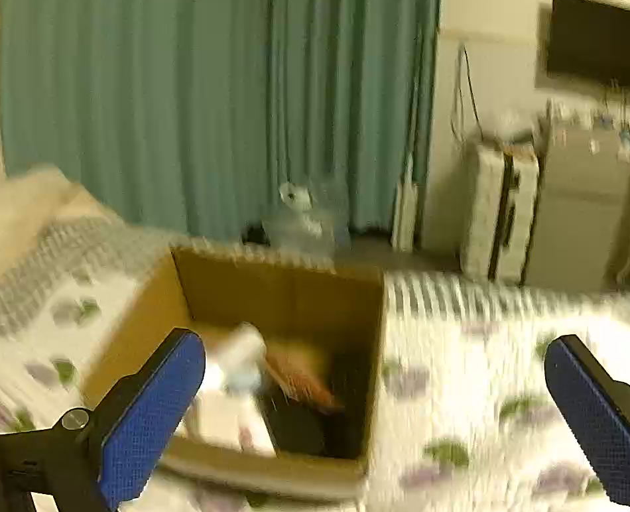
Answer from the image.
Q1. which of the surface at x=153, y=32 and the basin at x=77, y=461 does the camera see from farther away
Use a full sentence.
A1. There isn't a basin in this view.

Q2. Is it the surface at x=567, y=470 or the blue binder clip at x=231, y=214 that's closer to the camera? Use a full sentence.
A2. I can't see the blue binder clip here.

